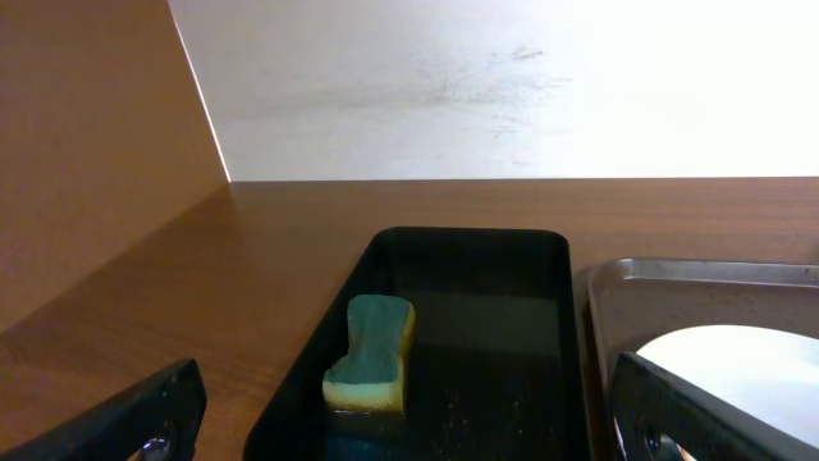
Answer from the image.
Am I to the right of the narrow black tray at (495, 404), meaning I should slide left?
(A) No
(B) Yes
A
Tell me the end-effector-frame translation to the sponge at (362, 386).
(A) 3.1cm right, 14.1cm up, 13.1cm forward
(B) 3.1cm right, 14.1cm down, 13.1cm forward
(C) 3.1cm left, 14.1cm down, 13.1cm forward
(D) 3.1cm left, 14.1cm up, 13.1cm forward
C
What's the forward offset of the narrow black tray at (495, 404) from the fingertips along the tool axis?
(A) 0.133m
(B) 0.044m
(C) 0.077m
A
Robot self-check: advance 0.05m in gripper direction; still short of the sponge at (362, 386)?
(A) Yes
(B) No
A
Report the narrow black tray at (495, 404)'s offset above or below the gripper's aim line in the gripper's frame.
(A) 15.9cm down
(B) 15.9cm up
A
